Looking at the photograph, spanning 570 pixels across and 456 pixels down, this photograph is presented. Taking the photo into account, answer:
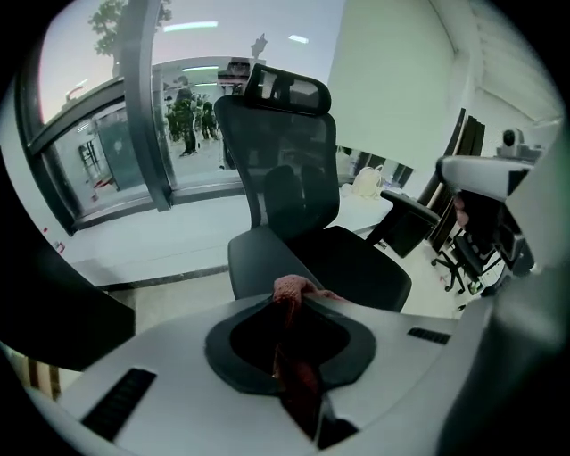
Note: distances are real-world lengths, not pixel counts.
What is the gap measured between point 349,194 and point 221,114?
3.315 feet

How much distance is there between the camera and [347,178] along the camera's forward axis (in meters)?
1.207

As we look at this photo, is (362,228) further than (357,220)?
Yes

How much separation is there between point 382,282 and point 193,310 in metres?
0.964

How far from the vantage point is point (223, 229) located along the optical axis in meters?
0.612

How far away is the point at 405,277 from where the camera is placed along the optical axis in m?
0.433

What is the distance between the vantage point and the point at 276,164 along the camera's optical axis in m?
0.451

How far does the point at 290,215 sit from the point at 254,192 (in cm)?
16.5

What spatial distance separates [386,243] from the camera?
127.6cm

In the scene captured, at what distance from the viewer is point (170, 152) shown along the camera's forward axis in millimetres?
529

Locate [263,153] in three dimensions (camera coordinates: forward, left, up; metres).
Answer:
(0.419, 0.072, 0.255)

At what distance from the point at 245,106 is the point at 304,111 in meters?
0.236

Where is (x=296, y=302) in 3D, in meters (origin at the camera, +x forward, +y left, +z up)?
(0.088, -0.008, -0.053)

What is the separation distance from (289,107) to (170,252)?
0.819m

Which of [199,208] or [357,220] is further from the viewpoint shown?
[357,220]

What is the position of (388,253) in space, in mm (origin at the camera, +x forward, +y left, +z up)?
(1165, -1052, -264)

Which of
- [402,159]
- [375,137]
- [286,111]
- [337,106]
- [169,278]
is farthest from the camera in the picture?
[402,159]

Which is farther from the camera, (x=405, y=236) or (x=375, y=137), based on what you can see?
(x=405, y=236)

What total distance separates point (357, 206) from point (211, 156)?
41.37 inches

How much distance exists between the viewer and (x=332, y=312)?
69mm

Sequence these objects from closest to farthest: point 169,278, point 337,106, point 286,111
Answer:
point 286,111
point 337,106
point 169,278

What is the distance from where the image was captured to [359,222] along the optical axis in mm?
1137

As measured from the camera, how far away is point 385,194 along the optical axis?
0.445m
